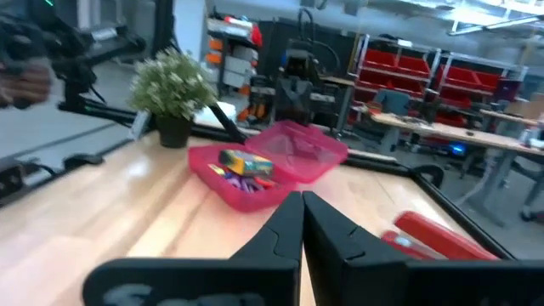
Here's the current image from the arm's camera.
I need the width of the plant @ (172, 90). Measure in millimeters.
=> 159 millimeters.
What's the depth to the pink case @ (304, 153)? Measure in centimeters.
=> 61.4 centimeters.
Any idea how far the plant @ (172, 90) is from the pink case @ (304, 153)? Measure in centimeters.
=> 30.9 centimeters.
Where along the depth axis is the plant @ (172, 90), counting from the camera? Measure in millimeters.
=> 565 millimeters.
